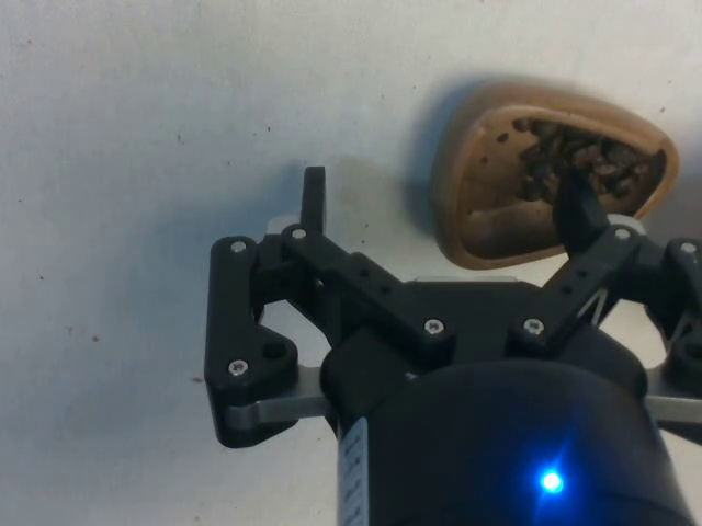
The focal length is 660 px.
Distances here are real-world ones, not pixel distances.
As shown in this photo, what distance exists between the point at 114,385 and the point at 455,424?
0.826 ft

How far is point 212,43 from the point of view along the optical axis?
0.752 feet

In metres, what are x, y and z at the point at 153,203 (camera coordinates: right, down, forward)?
(-0.079, -0.028, 0.265)

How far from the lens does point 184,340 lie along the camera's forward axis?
0.311 metres

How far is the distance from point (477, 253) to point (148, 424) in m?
0.192

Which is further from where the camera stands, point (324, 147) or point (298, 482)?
point (298, 482)

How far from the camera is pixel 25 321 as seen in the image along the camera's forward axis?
0.965ft

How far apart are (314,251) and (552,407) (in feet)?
0.249

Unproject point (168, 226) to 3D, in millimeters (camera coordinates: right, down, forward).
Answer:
(-75, -20, 272)

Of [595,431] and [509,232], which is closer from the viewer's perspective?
[595,431]

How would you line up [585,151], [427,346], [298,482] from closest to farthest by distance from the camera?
[427,346]
[585,151]
[298,482]

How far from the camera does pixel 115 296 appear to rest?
0.291m

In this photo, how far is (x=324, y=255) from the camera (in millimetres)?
165

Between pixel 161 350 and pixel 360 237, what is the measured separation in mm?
109

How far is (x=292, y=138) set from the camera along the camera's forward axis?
0.254 m

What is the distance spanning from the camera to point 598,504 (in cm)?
10.0

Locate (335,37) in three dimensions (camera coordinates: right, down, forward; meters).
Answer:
(-0.006, -0.082, 0.233)

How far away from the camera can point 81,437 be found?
1.127ft

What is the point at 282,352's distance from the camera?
0.489ft

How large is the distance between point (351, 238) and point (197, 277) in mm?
69

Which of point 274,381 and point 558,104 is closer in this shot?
point 274,381

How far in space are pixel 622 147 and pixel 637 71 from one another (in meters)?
0.029

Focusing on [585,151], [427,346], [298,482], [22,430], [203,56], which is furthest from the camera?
[298,482]
